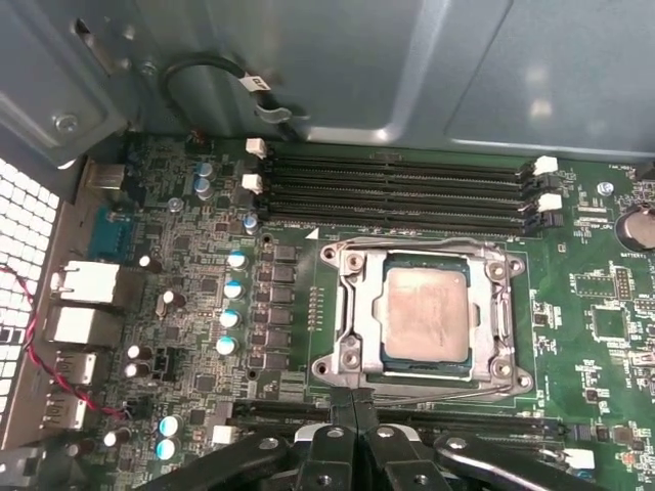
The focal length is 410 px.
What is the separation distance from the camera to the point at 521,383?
0.622 feet

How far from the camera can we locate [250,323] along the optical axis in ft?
0.639

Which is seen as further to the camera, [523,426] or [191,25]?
[523,426]

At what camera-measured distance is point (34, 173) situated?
6.13 inches

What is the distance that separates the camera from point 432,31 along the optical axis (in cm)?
15.0

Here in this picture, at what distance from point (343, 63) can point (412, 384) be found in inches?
5.72

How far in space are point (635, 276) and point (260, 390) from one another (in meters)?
0.195

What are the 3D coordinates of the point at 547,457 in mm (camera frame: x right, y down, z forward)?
(95, 89, 173)

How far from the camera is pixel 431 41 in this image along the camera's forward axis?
15.4 cm

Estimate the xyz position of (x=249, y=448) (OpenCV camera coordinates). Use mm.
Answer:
(-19, 50, 102)

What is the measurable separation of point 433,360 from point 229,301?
0.100 meters

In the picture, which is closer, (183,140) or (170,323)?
(170,323)

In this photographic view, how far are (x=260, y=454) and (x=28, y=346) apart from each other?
0.368 feet

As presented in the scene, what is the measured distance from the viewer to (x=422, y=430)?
17.9cm

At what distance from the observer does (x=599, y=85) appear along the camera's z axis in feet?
0.556

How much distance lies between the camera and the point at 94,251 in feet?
0.630

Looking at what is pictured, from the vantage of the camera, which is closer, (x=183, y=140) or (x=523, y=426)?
(x=523, y=426)

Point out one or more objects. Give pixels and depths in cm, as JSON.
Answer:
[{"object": "pale grey square cpu", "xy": [424, 312], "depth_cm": 18.9}, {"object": "silver square-windowed cpu cover", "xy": [373, 307], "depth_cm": 19.2}]
